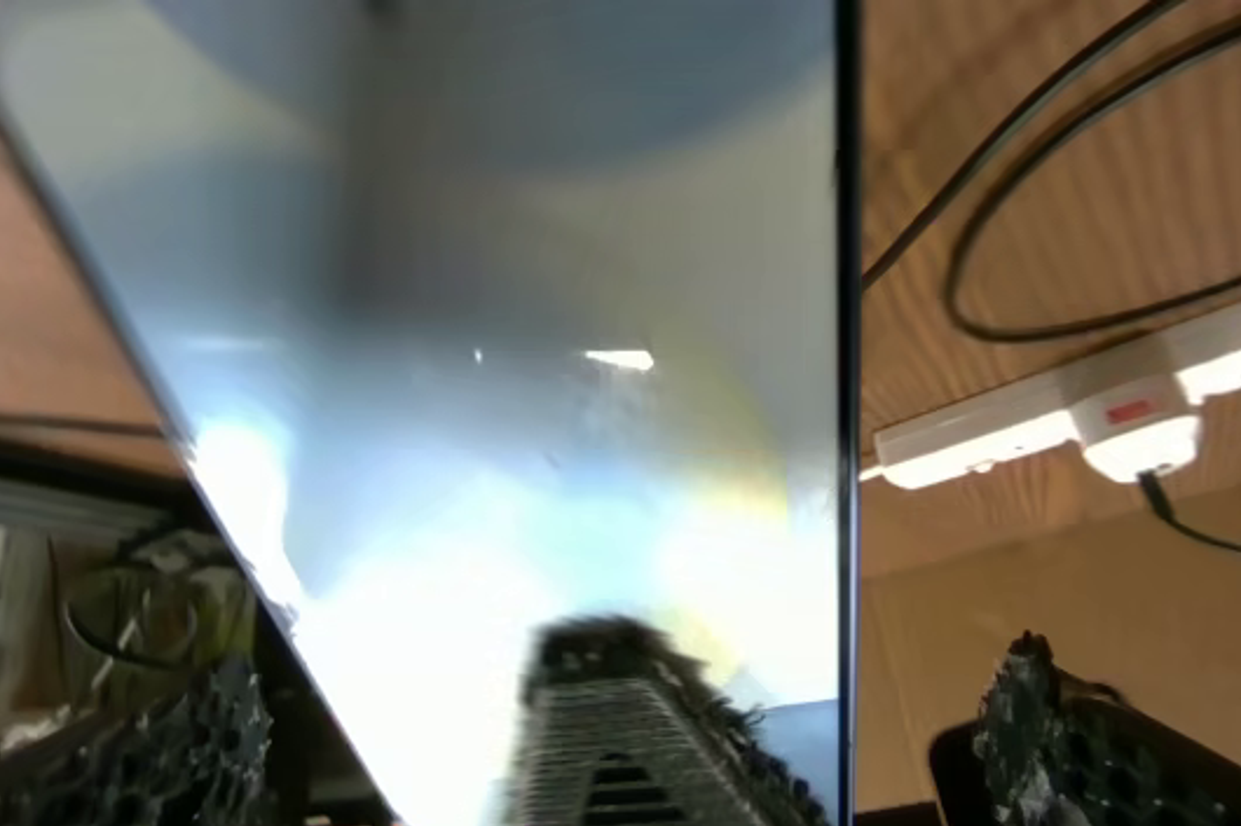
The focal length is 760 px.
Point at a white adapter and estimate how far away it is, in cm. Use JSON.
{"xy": [1113, 401], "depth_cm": 36.0}
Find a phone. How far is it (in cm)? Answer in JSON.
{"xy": [457, 225], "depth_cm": 6.8}
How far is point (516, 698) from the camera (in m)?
0.106
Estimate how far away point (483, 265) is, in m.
0.071
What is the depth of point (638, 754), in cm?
10.2
